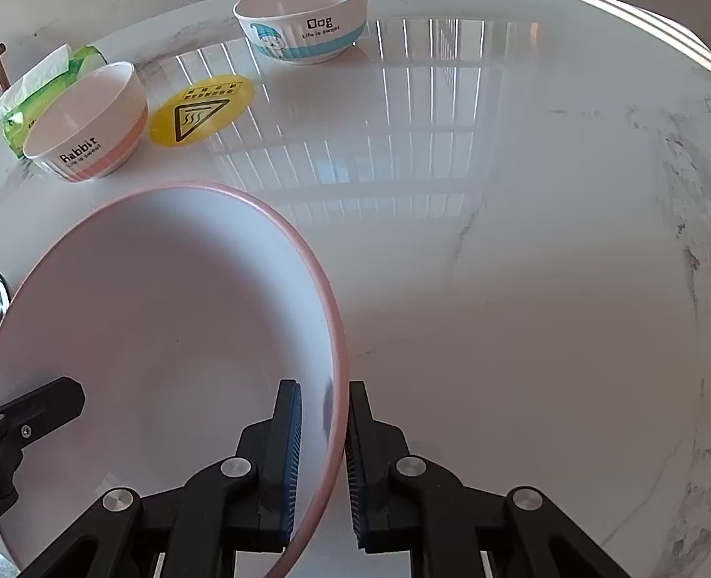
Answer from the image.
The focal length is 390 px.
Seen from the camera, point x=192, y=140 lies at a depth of 10.5 inches.
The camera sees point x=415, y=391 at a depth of 6.6 inches.
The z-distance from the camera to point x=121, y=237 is 5.4 inches.
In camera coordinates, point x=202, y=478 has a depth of 2.8 inches.
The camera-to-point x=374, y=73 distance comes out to 10.9 inches.
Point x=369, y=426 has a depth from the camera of 3.6 inches.
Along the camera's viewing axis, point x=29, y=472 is 4.0 inches out.
